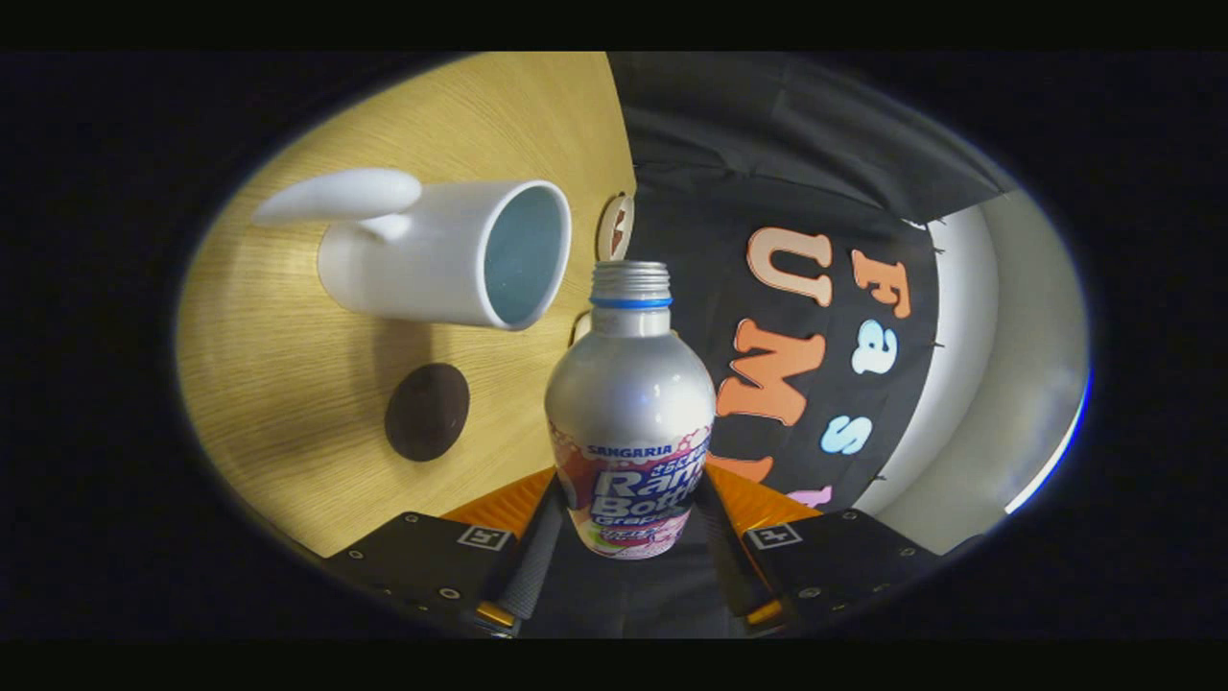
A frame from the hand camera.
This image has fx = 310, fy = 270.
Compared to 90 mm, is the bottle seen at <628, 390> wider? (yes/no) no
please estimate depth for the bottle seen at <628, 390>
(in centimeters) It's roughly 9.7 cm from the lens.
